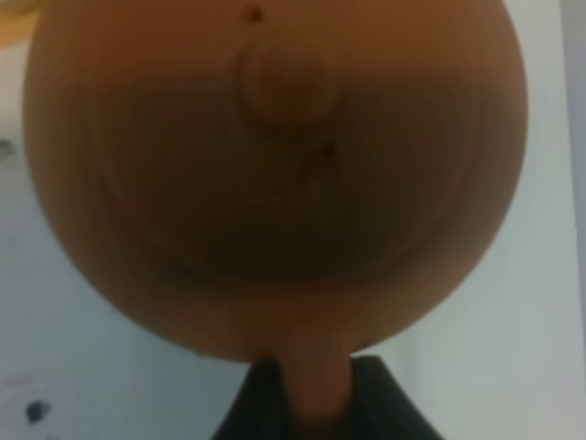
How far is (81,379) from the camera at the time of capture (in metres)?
0.188

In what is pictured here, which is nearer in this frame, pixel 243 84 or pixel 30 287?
pixel 243 84

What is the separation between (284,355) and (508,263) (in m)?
0.247

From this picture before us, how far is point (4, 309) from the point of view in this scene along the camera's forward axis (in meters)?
0.172

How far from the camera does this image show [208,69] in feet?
0.410

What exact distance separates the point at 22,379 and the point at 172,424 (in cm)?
5.1

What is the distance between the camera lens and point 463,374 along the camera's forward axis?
0.308 metres

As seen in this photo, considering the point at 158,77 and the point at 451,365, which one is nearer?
the point at 158,77

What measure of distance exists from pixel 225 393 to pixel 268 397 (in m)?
0.129

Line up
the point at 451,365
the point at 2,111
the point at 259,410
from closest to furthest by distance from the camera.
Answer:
the point at 259,410 < the point at 2,111 < the point at 451,365

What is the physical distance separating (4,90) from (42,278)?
0.155 ft

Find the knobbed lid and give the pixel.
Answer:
(288, 82)

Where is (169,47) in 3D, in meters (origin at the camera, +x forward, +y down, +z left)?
(0.124, -0.031, 0.022)

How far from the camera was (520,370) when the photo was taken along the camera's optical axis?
0.343 meters

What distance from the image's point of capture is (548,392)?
1.190 ft

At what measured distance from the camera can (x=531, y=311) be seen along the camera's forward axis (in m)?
0.347

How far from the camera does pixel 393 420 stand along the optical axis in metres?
0.093

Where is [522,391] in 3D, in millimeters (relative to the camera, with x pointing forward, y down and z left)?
(345, 83, -111)
